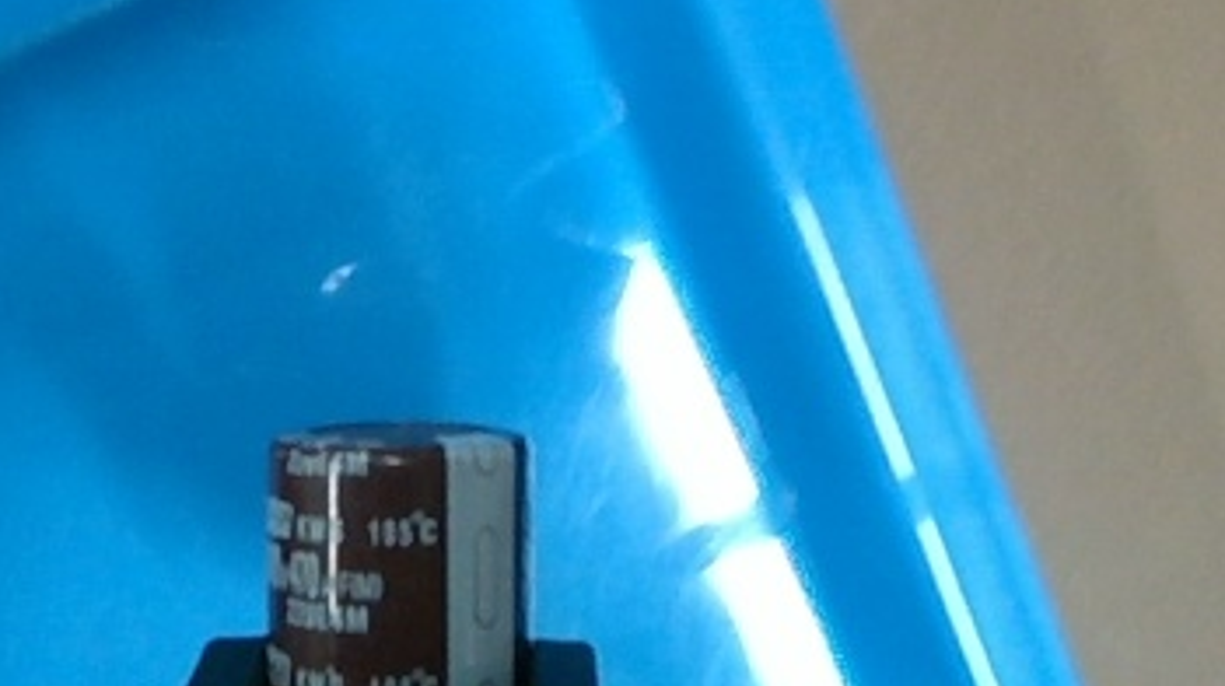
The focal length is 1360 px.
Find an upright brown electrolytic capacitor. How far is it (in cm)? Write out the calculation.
Location: (393, 645)
Endpoints: (267, 654), (519, 654)
Apparent size = 519 − 267 = 252 px
True size ≈ 2.8 cm
Distance from the camera = focal length × true size ÷ apparent size = 1360 × 2.8 ÷ 252 = 15.1 cm
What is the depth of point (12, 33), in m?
0.175
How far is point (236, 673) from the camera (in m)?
0.152
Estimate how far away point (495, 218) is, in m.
0.184
